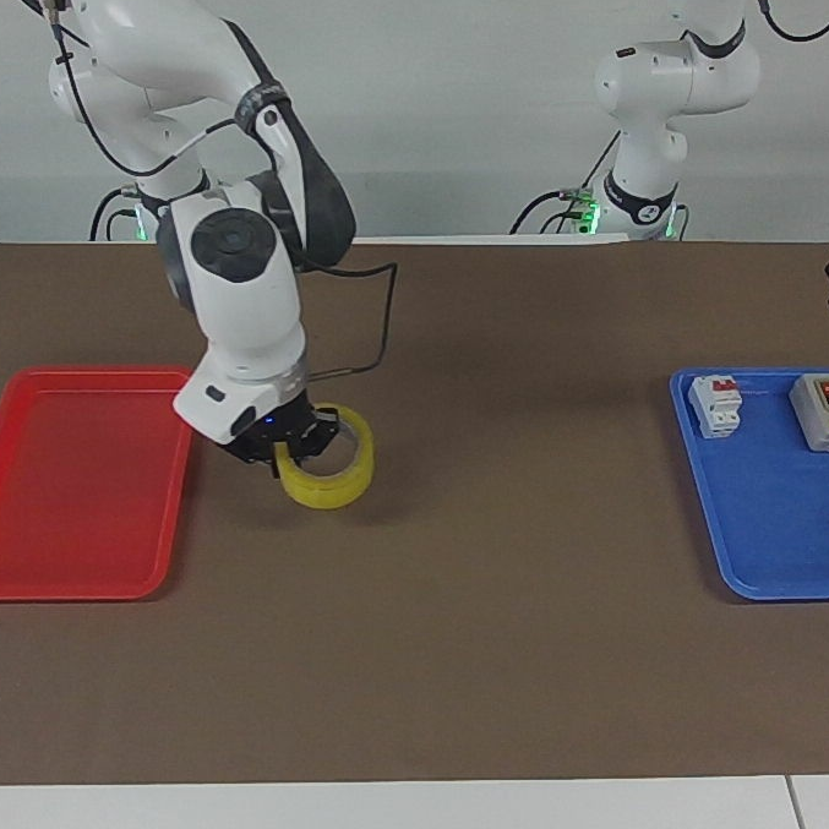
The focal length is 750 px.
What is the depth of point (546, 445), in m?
1.02
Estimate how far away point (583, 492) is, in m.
0.98
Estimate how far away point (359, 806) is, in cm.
77.0
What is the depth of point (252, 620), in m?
0.88
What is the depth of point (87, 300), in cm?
115.9
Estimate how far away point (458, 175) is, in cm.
193.0
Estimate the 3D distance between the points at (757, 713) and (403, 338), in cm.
65.9
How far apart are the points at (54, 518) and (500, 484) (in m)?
0.57
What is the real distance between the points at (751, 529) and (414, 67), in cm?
122.3
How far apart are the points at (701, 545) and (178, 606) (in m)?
0.64
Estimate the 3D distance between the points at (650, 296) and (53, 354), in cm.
90.7
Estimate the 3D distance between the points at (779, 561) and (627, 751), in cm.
31.0
